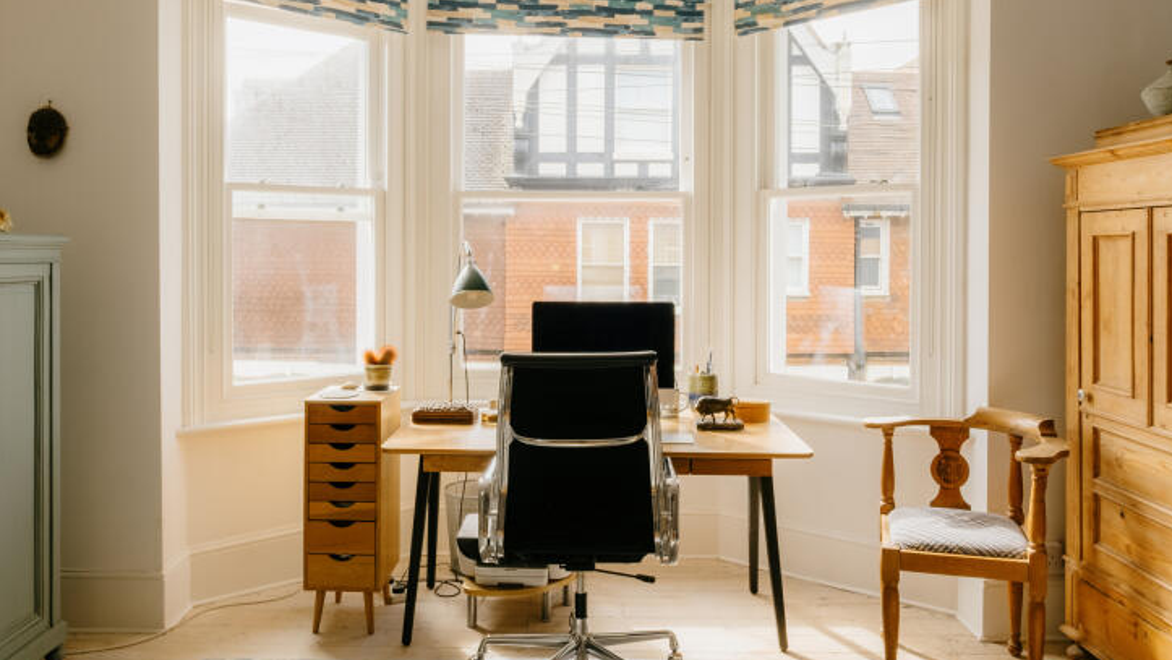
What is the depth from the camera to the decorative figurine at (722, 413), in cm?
337.0
